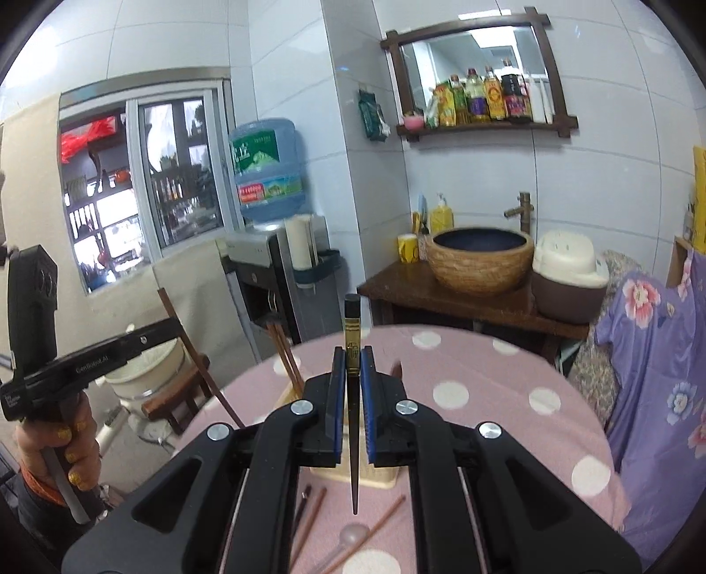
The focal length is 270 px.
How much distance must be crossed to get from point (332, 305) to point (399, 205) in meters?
0.533

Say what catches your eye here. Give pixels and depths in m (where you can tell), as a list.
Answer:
- clear spoon (349, 537)
- cream utensil basket (375, 475): 0.302 m
- purple floral cloth (653, 375)
- gold band (352, 340)

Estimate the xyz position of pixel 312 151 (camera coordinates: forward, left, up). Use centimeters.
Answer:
(95.3, 15.3, 52.0)

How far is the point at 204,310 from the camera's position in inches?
40.87

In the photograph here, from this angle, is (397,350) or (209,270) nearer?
(397,350)

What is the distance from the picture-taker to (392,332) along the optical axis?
0.692 metres

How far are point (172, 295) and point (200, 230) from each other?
12.35 inches

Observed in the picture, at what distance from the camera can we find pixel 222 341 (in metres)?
1.119

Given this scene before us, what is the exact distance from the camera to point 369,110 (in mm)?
859

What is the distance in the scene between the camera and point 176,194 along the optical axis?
0.942m

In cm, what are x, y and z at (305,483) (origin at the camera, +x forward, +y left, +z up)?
(33.1, 7.1, -30.2)

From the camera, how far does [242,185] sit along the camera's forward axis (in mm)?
892

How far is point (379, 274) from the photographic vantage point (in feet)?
3.572

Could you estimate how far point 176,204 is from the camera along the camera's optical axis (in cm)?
94.9

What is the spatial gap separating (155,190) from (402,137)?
1.112m

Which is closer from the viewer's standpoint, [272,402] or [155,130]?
[272,402]

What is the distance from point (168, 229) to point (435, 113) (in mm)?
1190
